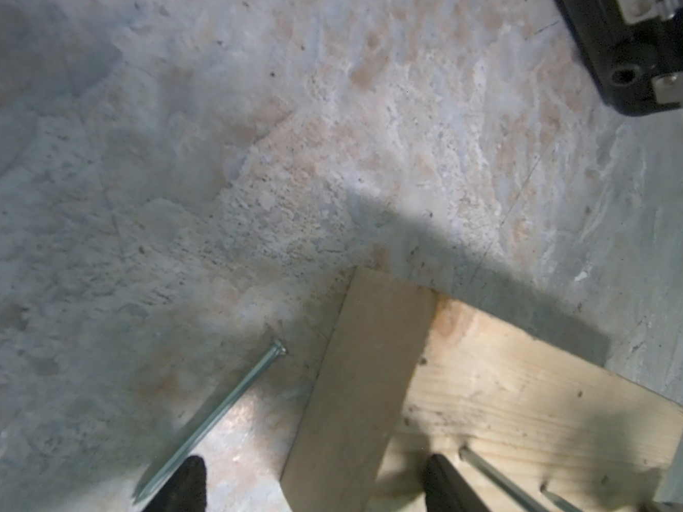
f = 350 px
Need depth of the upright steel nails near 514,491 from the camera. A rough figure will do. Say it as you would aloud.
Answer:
Nine centimetres.
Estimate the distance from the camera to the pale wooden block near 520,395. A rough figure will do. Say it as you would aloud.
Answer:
Eleven centimetres.
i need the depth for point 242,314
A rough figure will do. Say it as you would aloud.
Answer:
Ten centimetres.
